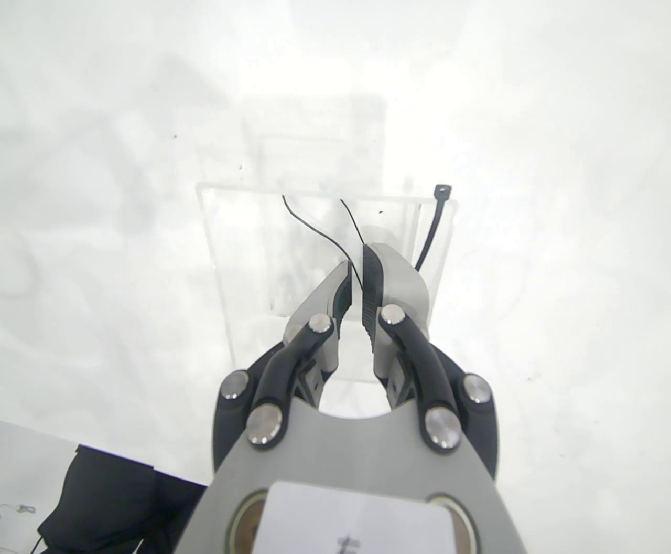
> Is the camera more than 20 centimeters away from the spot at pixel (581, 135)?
No.
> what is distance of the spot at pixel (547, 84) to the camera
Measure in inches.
Estimated at 4.0 inches.
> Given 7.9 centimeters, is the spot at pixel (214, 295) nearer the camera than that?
No.
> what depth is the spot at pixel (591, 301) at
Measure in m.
I'd estimate 0.140 meters.
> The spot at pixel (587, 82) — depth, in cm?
Roughly 10.0 centimeters from the viewpoint.
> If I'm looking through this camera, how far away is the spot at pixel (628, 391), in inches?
It's about 6.6 inches away.
